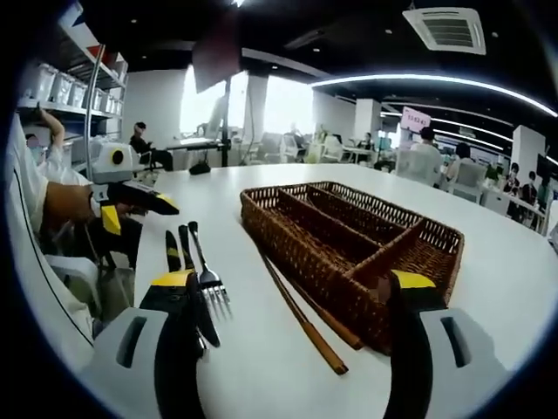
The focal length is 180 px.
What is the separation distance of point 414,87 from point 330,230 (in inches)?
202.57

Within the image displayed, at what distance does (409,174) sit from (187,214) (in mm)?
2129

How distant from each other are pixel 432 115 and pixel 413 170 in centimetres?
397.6

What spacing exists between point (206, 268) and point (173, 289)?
5.38 inches

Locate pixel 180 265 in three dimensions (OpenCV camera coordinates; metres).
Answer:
(-0.138, 0.091, 0.191)

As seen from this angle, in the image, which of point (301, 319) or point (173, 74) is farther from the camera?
point (173, 74)

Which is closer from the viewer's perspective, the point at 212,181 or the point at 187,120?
the point at 212,181

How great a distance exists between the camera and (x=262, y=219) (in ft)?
0.849

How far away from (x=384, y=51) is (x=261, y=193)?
12.698ft

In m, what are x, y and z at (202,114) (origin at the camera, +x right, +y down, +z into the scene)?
(-2.037, -1.861, 3.724)

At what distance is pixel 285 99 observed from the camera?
457.8 centimetres

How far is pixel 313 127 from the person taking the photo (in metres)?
5.204

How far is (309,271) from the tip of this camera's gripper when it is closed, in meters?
0.058

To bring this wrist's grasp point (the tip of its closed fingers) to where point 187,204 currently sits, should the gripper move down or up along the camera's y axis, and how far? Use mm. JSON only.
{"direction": "up", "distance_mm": 31}

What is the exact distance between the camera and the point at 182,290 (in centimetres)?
7.6

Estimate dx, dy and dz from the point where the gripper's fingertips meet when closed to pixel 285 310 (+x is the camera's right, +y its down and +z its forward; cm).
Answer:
(-1.5, 6.0, 2.9)

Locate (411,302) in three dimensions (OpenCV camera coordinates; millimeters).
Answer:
(57, 51, 61)

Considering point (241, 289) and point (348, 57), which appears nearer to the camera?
point (241, 289)

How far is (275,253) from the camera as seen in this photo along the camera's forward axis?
234 millimetres

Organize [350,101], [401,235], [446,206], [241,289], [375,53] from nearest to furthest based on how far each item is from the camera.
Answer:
[241,289] < [401,235] < [446,206] < [375,53] < [350,101]

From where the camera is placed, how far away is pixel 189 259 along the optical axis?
208mm

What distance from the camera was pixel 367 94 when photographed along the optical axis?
505.0 cm

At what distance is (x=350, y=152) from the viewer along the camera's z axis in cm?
365.3

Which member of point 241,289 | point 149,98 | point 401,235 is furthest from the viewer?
point 149,98

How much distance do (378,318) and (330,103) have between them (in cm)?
609.4

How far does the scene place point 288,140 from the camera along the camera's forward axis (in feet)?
13.467

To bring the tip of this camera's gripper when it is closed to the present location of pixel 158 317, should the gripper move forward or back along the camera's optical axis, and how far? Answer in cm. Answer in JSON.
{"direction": "back", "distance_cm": 7.4}
